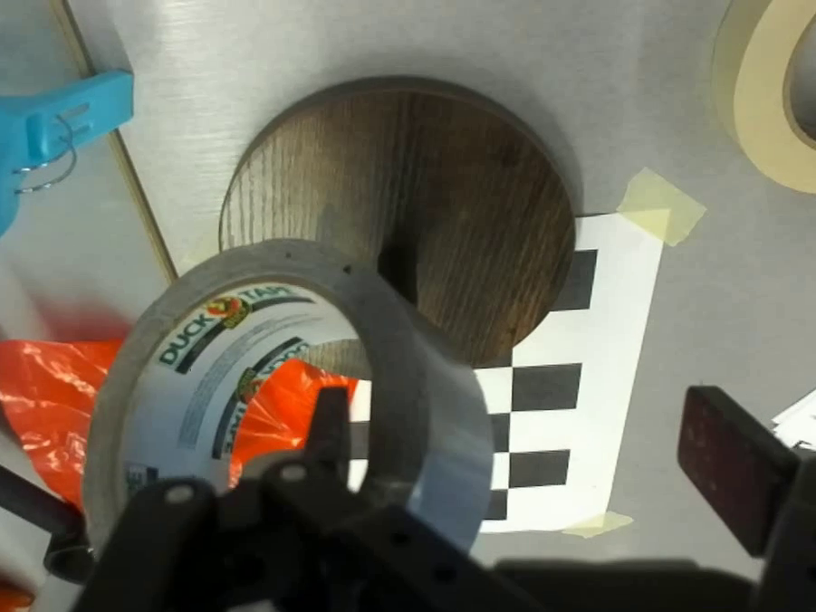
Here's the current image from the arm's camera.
Operator: camera-relative depth of the thick grey duct-tape roll versus the cream tape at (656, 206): closer or farther?
1. farther
2. closer
Robot: 2
Operator: To reach the thick grey duct-tape roll, does the cream tape need to go left or right, judging by the image?
1. right
2. left
Robot: 2
Operator: Can you confirm whether the cream tape is narrower than 3.7 cm?
1. No
2. Yes
Robot: 2
